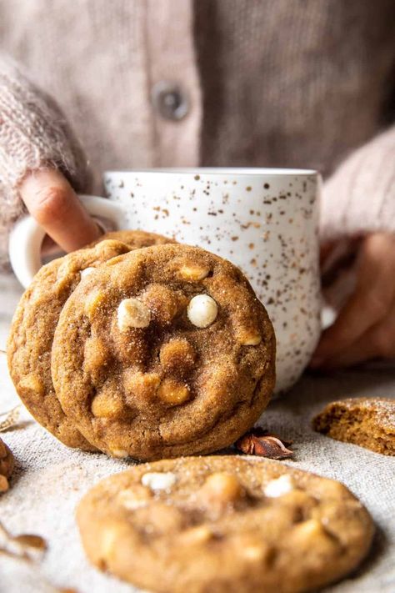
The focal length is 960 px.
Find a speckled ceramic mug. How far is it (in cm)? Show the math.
Pixel: (227, 231)
Endpoints: (27, 218), (317, 268)
Span in pixels = sqrt((317 - 27)^2 + (268 - 218)^2) = 294 px
Real span: about 11.2 cm
Depth = focal length * real span / span in pixels = 960 * 11.2 / 294 = 36.6 cm
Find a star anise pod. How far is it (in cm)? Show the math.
Pixel: (263, 444)
Endpoints: (239, 439), (292, 452)
Span in pixels = sqrt((292 - 239)^2 + (452 - 439)^2) = 55 px
Real span: about 1.9 cm
Depth = focal length * real span / span in pixels = 960 * 1.9 / 55 = 33.2 cm
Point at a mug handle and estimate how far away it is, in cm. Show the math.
Pixel: (36, 234)
Endpoints: (10, 258), (113, 202)
Span in pixels = sqrt((113 - 10)^2 + (258 - 202)^2) = 117 px
Real span: about 4.4 cm
Depth = focal length * real span / span in pixels = 960 * 4.4 / 117 = 36.1 cm
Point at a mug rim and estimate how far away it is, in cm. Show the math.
Pixel: (221, 170)
Endpoints: (104, 172), (319, 173)
Span in pixels = sqrt((319 - 104)^2 + (173 - 172)^2) = 215 px
Real span: about 9.1 cm
Depth = focal length * real span / span in pixels = 960 * 9.1 / 215 = 40.6 cm
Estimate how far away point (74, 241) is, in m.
0.360
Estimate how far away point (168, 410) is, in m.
0.318
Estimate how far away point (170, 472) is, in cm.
29.5
